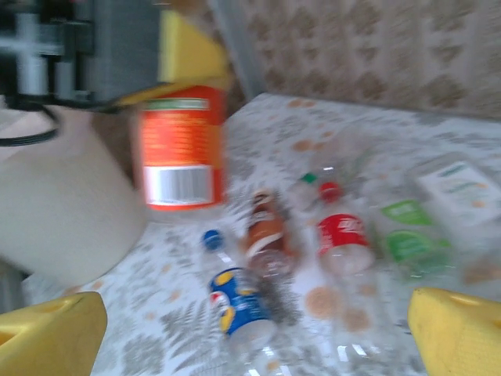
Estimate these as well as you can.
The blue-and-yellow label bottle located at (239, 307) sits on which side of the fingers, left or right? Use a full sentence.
Relative to the end effector, the blue-and-yellow label bottle located at (239, 307) falls on the left.

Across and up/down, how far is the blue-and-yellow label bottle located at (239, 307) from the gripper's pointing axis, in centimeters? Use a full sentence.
The in-plane displacement from the gripper axis to the blue-and-yellow label bottle located at (239, 307) amounts to 1.4 cm to the left and 18.1 cm down.

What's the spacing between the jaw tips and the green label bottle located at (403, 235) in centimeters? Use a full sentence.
The gap from the gripper tips to the green label bottle located at (403, 235) is around 27.9 cm.

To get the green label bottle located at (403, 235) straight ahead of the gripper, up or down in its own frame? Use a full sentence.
In the end effector's frame, the vertical direction toward the green label bottle located at (403, 235) is down.

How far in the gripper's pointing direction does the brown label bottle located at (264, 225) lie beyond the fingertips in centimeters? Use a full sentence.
The forward distance from the fingertips along the approach axis to the brown label bottle located at (264, 225) is 27.0 cm.

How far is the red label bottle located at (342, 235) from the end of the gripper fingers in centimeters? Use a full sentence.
The distance from the fingertips to the red label bottle located at (342, 235) is 26.9 cm.

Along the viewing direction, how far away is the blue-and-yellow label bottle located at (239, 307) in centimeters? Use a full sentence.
The scene depth at the blue-and-yellow label bottle located at (239, 307) is 32.5 cm.

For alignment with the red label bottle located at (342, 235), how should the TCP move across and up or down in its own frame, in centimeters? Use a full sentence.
The in-plane displacement from the gripper axis to the red label bottle located at (342, 235) amounts to 10.1 cm to the right and 12.2 cm down.

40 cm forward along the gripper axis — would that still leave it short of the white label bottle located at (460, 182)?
No.

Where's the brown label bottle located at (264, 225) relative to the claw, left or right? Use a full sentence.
Measured against the claw, the brown label bottle located at (264, 225) lies right.

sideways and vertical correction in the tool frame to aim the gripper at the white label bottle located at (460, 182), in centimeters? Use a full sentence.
In the tool frame, pointing the fingers straight at the white label bottle located at (460, 182) calls for a shift of 24.3 cm to the right and 7.1 cm down.

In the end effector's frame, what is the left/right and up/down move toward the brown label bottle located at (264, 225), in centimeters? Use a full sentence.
The sideways and vertical offset from the gripper's axis to the brown label bottle located at (264, 225) is 1.7 cm to the right and 14.1 cm down.

